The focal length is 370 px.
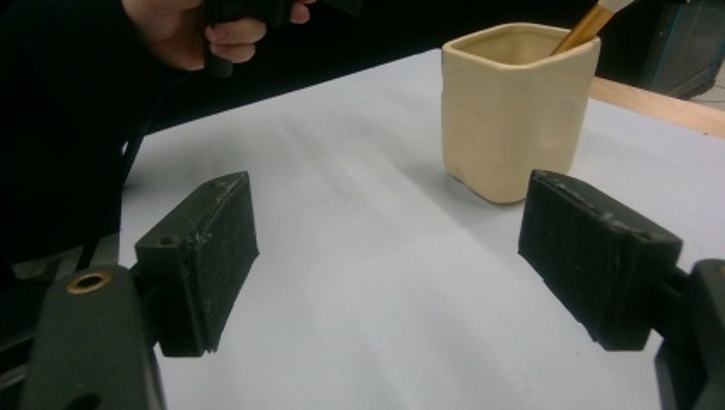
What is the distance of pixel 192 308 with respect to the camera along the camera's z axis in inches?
2.81

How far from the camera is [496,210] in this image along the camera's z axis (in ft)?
0.942

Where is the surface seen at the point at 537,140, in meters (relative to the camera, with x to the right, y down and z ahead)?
(0.119, -0.043, 0.251)

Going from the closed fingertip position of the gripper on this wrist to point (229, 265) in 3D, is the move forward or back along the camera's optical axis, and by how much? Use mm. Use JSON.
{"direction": "back", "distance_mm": 25}

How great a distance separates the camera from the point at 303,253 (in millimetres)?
279

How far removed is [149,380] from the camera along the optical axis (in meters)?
0.047

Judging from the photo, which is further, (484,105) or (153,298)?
(484,105)

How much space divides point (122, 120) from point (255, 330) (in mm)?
258

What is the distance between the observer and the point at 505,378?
0.611ft

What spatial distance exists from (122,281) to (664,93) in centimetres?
198.4

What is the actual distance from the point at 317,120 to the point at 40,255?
131.2cm

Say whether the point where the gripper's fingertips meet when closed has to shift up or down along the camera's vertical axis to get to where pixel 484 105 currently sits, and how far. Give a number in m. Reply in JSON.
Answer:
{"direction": "up", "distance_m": 0.073}

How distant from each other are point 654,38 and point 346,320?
1540 millimetres

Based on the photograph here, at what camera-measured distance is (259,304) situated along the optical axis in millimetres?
246

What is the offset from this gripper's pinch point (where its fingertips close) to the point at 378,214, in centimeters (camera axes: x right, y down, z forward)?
(0.5, 0.1, 19.1)

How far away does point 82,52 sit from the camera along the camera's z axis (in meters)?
0.304

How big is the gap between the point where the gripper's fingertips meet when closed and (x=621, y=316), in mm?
60

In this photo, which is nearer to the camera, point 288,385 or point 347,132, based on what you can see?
point 288,385

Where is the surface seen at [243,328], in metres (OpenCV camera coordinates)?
(-0.074, 0.078, 0.233)

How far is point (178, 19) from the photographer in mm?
301

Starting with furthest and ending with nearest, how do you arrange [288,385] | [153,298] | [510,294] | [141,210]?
[141,210] > [510,294] > [288,385] > [153,298]

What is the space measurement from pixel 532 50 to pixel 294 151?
0.809ft

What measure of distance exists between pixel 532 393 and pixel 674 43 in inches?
68.04

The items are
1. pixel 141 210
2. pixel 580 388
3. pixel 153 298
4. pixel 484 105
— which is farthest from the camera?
pixel 141 210

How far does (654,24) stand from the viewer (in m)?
1.197

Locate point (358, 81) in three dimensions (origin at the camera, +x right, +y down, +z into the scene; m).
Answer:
(-0.005, -0.183, 0.551)

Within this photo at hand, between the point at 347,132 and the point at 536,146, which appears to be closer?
the point at 536,146
